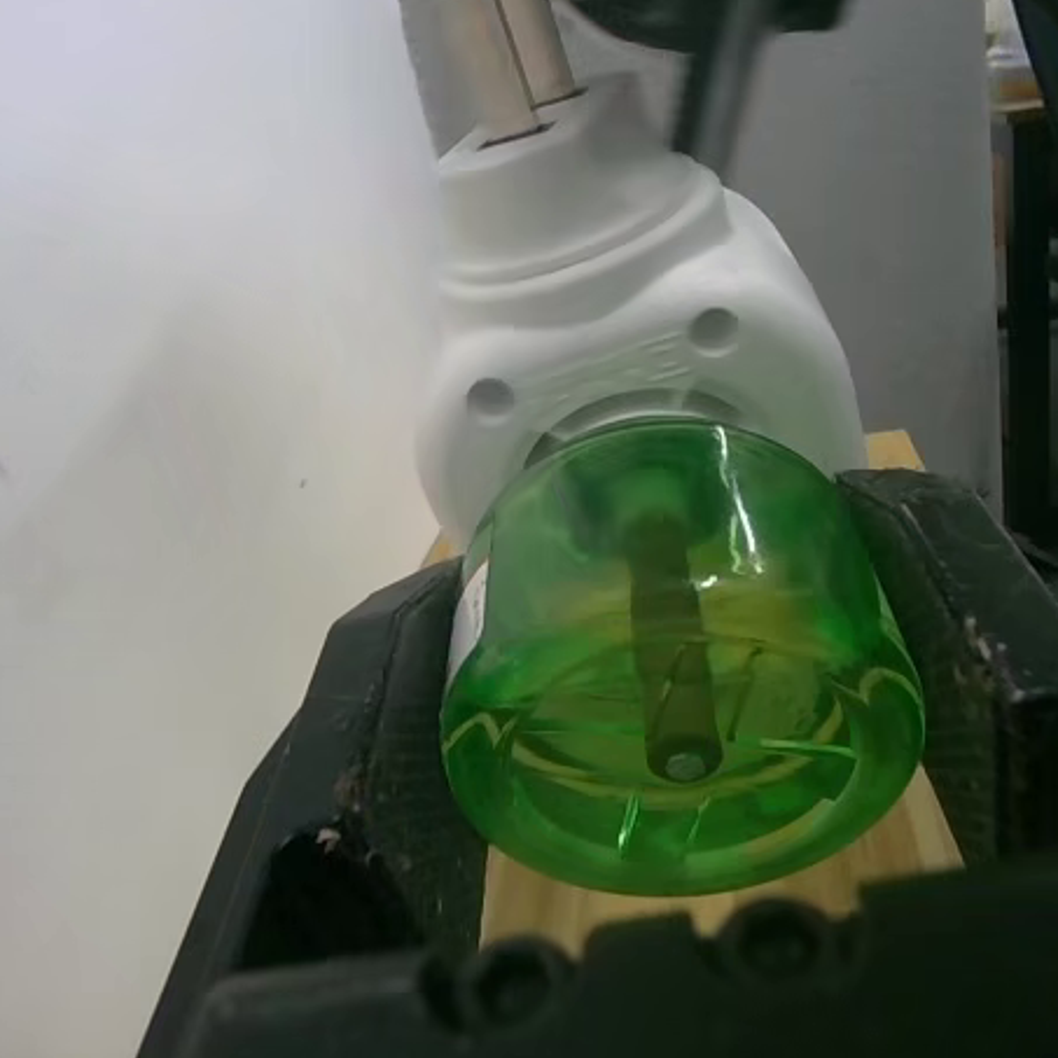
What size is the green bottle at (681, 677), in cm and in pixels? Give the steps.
True size ≈ 4.8 cm
Edge pixels: (681, 421), (681, 893)
Size in pixels = 893 - 421 = 472 px
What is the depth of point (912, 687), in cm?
7.7
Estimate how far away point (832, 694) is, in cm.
8.0
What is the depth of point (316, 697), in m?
0.074
